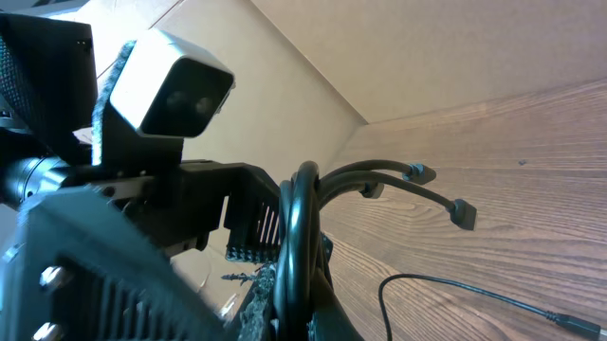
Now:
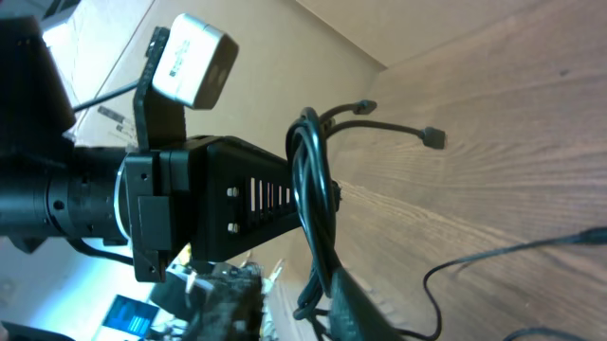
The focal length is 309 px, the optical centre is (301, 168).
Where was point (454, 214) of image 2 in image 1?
[415, 275]
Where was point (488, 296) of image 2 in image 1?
out of view
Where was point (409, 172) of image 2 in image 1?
[377, 227]
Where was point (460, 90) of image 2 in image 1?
[433, 158]
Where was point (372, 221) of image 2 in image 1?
[335, 269]
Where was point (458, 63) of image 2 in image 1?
[434, 134]
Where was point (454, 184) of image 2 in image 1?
[418, 245]
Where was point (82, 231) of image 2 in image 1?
moved
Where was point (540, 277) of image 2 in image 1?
out of view
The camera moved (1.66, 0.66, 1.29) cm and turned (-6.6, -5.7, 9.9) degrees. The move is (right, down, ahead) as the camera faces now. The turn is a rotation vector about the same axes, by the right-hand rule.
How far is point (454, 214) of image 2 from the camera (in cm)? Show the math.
Match in image 1: (415, 275)
Lens distortion: small
Without the rotation = (415, 275) rotated by (6.6, 5.7, -9.9) degrees = (461, 217)
Disparity in x = 461 - 454 = 7 px, too small to triangulate
Depth ≈ 44.6 cm
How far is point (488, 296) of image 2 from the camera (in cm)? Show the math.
Match in image 1: out of view, so can't triangulate
Depth ≈ 34.7 cm
